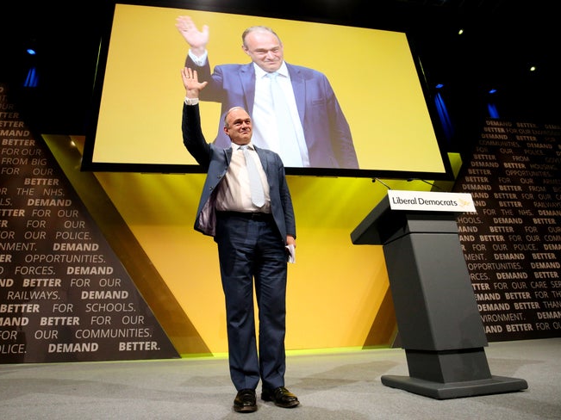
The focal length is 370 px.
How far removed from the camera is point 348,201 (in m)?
4.03

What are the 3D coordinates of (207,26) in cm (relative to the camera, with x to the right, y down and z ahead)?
(-74, -186, 375)

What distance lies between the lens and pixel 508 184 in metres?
4.45

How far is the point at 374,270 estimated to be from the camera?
3.90 m

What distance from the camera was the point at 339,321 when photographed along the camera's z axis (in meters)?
3.68

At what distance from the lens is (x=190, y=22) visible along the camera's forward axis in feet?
12.3

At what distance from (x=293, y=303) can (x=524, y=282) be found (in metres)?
2.52

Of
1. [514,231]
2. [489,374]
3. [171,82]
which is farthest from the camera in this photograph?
[514,231]

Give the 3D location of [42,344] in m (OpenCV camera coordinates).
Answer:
(-1.98, 1.12, 3.07)

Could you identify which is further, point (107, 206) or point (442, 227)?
point (107, 206)

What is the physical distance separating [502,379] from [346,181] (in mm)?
2769

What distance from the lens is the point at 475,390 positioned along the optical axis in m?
1.36

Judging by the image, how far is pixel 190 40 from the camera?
12.2 ft

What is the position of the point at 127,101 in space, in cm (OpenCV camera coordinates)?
(-138, -98, 334)

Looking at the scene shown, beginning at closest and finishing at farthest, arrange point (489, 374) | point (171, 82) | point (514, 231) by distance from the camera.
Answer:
point (489, 374)
point (171, 82)
point (514, 231)

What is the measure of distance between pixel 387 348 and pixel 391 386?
2.15 meters

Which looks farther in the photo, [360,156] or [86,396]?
[360,156]

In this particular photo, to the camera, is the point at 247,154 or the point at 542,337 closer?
the point at 247,154

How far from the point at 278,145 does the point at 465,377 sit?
2.36m

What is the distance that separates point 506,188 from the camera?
14.5ft

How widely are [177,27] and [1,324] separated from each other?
10.3ft

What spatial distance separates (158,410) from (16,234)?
2.86 meters

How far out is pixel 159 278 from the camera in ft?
11.5
